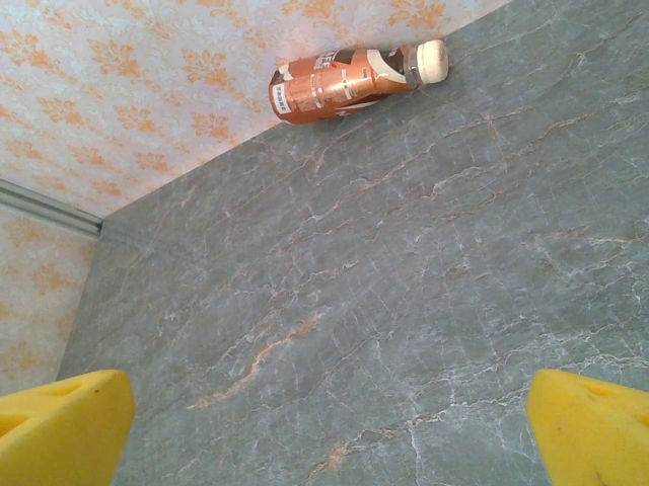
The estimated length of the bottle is 165 millimetres.
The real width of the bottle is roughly 48 millimetres.
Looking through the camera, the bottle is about 347 millimetres away.
